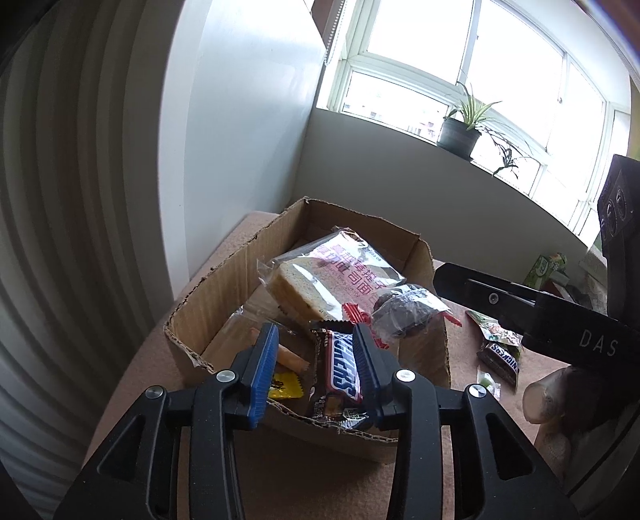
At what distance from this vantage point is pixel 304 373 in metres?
0.166

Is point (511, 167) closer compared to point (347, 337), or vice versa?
point (347, 337)

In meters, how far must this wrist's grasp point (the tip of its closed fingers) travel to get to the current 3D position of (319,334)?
0.024

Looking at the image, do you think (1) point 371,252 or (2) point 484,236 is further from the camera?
(2) point 484,236

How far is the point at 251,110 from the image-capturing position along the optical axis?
262 millimetres

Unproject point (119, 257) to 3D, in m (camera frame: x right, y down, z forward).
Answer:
(-0.193, -0.008, 0.185)

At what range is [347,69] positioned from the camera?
1.074 m

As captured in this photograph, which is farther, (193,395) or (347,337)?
(347,337)

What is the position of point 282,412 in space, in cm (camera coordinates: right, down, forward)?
(-1.5, 6.5, 9.4)

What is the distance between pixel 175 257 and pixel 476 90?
5.871ft

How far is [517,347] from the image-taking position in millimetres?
225

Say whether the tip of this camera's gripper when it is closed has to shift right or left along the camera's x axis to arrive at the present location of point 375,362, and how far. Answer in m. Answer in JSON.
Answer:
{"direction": "right", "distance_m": 0.023}

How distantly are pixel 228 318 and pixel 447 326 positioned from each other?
243mm

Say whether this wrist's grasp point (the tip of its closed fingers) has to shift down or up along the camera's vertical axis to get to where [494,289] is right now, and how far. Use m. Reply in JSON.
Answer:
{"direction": "up", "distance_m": 0.025}

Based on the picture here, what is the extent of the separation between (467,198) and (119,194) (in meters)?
0.914

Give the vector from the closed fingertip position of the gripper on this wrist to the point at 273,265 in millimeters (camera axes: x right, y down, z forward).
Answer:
(-32, -35, 61)

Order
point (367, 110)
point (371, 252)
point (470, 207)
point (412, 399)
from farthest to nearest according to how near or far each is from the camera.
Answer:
1. point (367, 110)
2. point (470, 207)
3. point (371, 252)
4. point (412, 399)

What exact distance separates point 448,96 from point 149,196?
1625 mm

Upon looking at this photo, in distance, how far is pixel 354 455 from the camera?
118mm

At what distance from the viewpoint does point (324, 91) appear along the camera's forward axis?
0.671 meters

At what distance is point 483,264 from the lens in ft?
2.762

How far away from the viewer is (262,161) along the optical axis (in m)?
0.387

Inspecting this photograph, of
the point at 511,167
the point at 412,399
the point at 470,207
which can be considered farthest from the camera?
the point at 470,207

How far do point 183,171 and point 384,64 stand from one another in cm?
147.0

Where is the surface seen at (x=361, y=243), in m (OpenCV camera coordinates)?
(0.047, -0.023, 0.247)

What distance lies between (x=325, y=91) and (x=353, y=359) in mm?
880

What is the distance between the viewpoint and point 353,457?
5.01 inches
